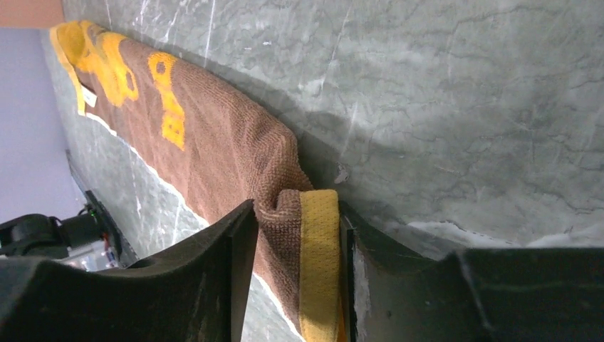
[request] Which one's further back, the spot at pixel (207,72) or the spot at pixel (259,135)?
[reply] The spot at pixel (207,72)
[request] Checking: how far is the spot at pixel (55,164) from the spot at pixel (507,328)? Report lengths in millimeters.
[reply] 1020 mm
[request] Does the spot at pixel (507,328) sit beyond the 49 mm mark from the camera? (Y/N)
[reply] N
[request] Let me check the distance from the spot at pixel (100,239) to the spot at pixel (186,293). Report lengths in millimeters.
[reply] 684 mm
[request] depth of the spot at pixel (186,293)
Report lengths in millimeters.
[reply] 69 mm
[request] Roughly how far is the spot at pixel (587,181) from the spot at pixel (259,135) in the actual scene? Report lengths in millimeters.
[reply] 128 mm
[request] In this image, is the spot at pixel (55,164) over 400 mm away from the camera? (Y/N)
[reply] Y
